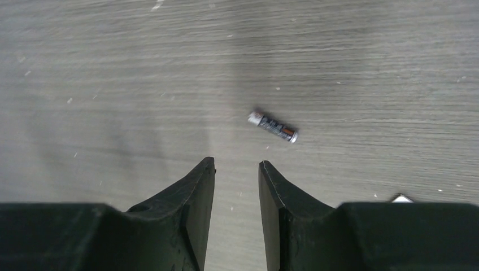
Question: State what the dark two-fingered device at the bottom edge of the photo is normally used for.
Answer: Gripping and picking up objects.

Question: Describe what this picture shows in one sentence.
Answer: A small dark cylindrical object with light-coloured ends lies on a greyish wood-grain surface beyond two black gripper fingers, with light reflections at the left and part of a small white object at the lower right.

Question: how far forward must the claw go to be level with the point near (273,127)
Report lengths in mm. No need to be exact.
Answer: Around 50 mm forward.

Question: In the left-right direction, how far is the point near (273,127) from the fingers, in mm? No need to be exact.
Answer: Probably 29 mm right.

